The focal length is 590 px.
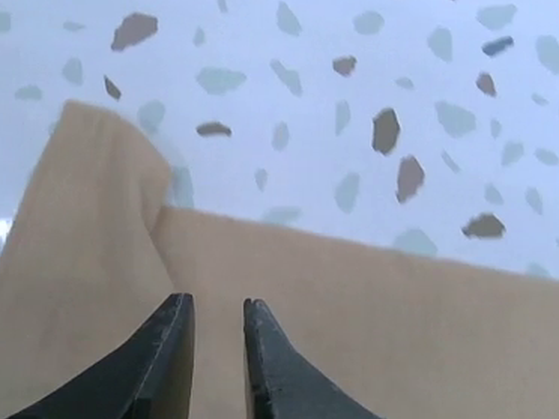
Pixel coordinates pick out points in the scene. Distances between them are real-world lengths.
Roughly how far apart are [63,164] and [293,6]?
120mm

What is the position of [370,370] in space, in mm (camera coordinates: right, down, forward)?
(37, 66, 243)

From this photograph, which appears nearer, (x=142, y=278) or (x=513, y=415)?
(x=142, y=278)

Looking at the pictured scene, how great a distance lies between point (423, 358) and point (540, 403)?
0.056 metres

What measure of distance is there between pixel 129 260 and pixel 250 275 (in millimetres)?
49

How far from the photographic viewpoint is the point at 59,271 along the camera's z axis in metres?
0.225

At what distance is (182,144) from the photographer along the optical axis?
0.793 feet

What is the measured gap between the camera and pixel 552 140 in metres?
0.273

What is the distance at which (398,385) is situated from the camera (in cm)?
24.5

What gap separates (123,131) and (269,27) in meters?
0.078

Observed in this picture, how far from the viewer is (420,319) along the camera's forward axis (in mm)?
250

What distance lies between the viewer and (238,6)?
0.254 metres

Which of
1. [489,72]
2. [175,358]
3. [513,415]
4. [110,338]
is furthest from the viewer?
[489,72]

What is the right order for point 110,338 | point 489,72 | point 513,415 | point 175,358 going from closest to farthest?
point 175,358
point 110,338
point 513,415
point 489,72

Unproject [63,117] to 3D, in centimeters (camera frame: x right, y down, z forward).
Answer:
(-8.7, -3.7, 23.3)

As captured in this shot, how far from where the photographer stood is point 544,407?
0.836 feet

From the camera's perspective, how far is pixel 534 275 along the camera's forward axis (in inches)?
10.34

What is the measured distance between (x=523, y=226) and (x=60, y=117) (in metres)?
0.205

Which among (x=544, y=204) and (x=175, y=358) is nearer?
(x=175, y=358)

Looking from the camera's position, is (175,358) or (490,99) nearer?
(175,358)

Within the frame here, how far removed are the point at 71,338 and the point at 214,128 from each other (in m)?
0.102

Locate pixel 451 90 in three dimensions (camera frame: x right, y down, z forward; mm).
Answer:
(77, -53, 267)

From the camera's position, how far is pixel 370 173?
0.837 feet
